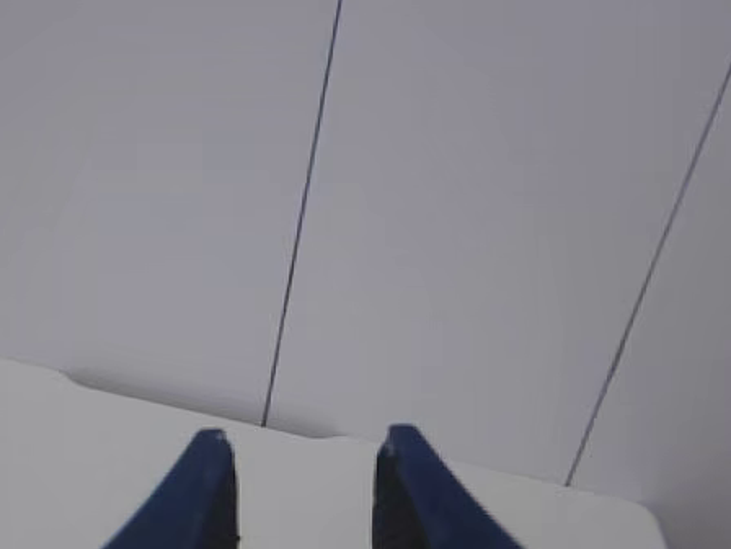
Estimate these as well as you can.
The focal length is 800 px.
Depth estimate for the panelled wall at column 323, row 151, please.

33.7in

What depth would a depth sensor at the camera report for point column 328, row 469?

37.7in

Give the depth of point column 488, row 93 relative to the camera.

32.0in

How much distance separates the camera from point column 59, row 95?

34.0in

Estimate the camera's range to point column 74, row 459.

35.1in

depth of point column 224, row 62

32.5in

